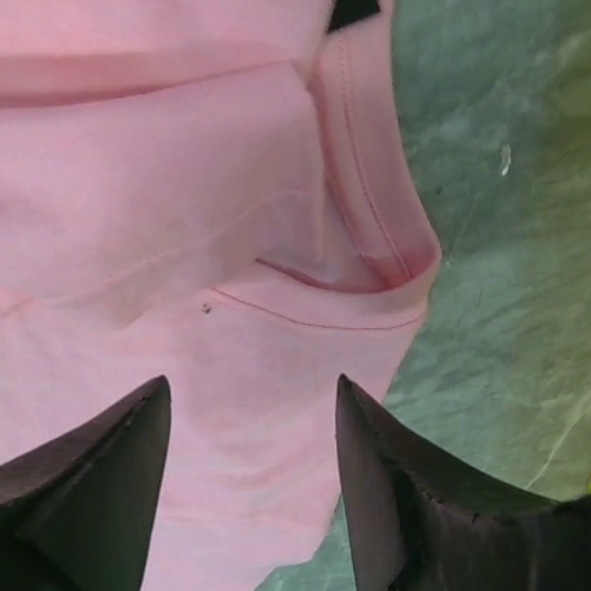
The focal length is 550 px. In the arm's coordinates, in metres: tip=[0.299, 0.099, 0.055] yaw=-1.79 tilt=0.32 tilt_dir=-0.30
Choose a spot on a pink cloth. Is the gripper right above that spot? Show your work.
Pink cloth: at (85, 197)
Going straight down, the gripper lands at: (251, 315)
Error right in the picture ≈ -0.047 m
Error up in the picture ≈ 0.044 m
Picture right, in the arm's axes = (cos(yaw), sin(yaw)) = (cos(-1.79), sin(-1.79)) = (-0.217, -0.976)
Picture up, in the arm's axes = (-sin(yaw), cos(yaw)) = (0.976, -0.217)
Move = error right * picture right + error up * picture up = -0.047 * (-0.217, -0.976) + 0.044 * (0.976, -0.217) = (0.053, 0.036) m
New position = tip + move = (0.299, 0.099) + (0.053, 0.036) = (0.352, 0.135) m
Length of the move = sqrt(0.053^2 + 0.036^2) = 0.064 m
Lined up (within 0.02 m)? 0.064 >= 0.02, so no
